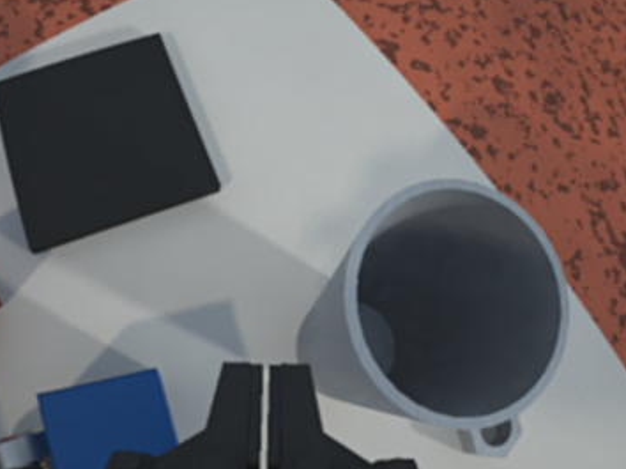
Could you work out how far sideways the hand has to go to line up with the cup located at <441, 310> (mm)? right by 64 millimetres
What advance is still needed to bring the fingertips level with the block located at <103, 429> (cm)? 3.1 centimetres
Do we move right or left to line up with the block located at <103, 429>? left
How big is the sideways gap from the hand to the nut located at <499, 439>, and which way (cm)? right by 10.6 centimetres
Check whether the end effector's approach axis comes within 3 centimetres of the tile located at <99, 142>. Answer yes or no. no
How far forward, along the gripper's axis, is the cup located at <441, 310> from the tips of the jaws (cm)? 7.5 centimetres
